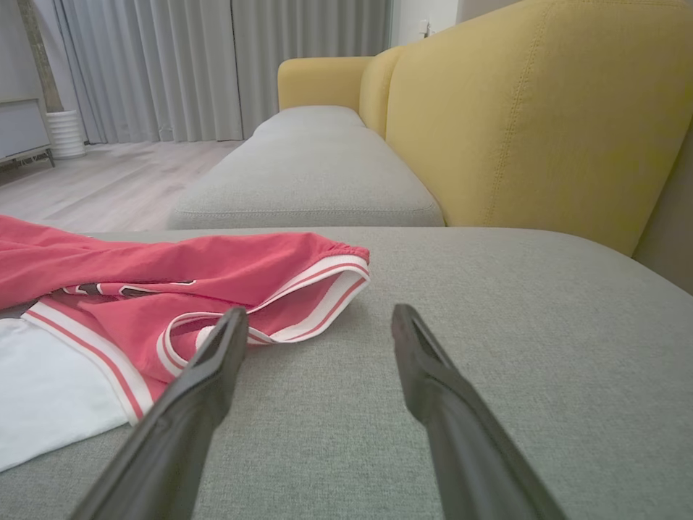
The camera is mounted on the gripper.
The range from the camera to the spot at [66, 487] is 16cm.
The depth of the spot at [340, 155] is 94cm.
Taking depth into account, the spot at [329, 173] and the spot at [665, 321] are 62cm apart.
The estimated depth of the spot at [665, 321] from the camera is 31cm.
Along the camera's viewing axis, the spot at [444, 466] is 7cm out.
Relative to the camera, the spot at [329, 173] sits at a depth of 79cm.
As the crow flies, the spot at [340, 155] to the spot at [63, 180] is 231cm.
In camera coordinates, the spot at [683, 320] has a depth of 32cm.
